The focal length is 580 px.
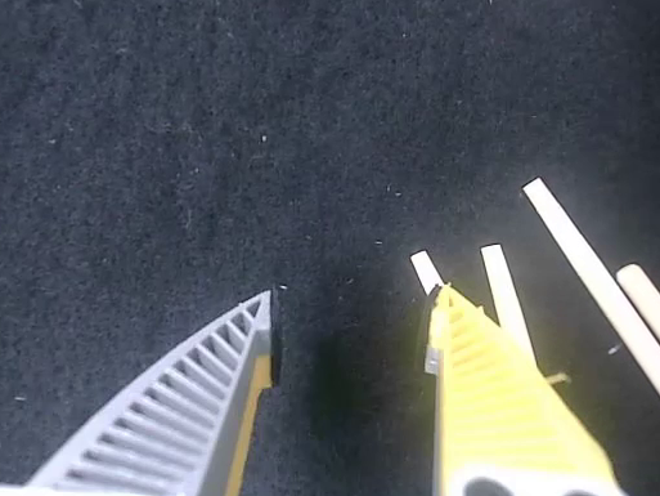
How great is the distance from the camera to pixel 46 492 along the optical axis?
0.237ft

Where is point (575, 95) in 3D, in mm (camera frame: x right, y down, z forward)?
(60, -37, 140)

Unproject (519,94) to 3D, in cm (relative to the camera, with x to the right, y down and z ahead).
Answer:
(4.6, -3.8, 14.2)

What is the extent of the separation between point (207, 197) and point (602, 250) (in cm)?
9.5

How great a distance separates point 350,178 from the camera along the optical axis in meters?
0.143

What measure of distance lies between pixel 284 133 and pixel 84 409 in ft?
0.268

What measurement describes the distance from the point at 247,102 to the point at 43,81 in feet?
0.181

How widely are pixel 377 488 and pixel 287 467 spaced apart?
0.81 inches

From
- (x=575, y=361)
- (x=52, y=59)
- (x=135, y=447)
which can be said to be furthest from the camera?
(x=52, y=59)

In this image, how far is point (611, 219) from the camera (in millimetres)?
135

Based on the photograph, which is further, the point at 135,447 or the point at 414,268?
the point at 414,268

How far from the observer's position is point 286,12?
150 millimetres

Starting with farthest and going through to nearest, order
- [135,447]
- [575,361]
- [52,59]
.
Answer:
[52,59]
[575,361]
[135,447]

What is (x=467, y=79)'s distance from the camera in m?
0.144

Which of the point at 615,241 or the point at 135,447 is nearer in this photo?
the point at 135,447

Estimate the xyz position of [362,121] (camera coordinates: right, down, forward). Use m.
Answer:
(0.008, -0.031, 0.145)

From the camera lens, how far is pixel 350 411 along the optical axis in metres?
0.136

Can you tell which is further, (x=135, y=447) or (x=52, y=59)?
(x=52, y=59)

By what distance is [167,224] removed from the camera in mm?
146

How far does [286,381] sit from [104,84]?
8.9 cm

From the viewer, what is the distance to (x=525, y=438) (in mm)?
81

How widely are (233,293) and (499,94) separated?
0.266 feet

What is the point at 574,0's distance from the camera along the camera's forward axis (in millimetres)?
143
